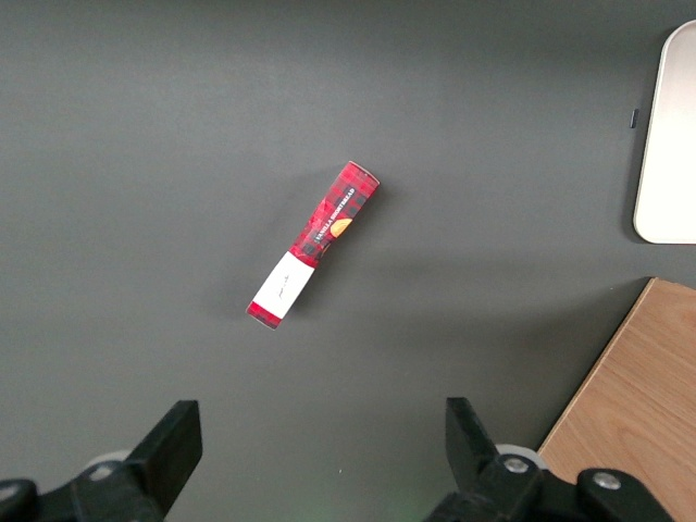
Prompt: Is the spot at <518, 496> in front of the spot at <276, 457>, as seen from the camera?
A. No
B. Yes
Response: B.

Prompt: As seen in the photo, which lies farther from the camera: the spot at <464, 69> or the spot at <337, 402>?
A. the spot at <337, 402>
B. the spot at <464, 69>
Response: A.

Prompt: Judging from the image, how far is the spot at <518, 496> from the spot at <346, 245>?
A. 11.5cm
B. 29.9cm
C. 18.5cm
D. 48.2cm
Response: D.

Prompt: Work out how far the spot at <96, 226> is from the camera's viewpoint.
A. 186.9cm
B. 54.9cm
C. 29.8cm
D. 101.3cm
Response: B.

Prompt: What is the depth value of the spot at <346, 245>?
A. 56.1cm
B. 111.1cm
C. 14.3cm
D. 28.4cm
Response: A.

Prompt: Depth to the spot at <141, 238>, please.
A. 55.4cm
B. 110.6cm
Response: A.

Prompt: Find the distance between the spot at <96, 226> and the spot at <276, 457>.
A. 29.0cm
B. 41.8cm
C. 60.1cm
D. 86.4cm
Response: B.

